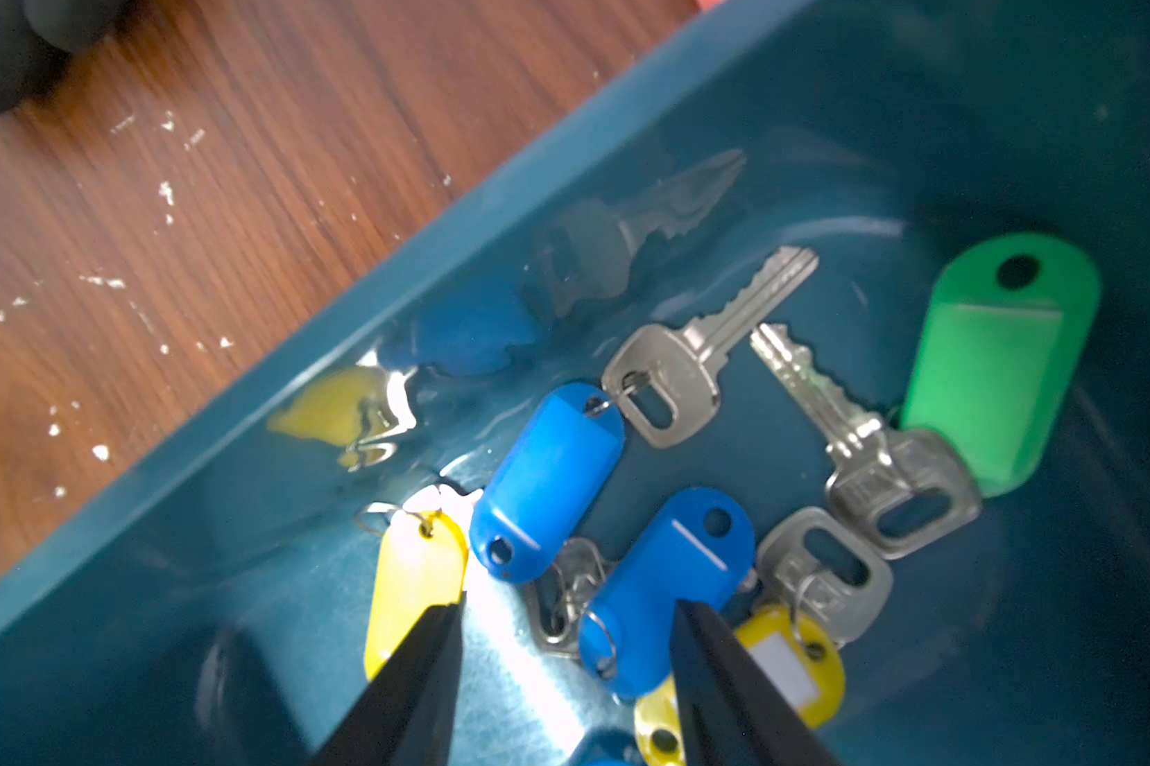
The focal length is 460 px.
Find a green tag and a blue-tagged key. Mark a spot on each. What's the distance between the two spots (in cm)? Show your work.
Green tag: pixel (1013, 305), depth: about 8.7 cm
Blue-tagged key: pixel (560, 461), depth: about 10.3 cm
Offset in the image plane: about 8.9 cm
Depth offset = 10.3 - 8.7 = 1.6 cm
Distance = sqrt(offset in the image plane^2 + depth offset^2) = sqrt(8.9^2 + 1.6^2) = 9.0 cm
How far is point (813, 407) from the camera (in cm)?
10.4
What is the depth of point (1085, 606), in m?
0.096
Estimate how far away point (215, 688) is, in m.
0.123
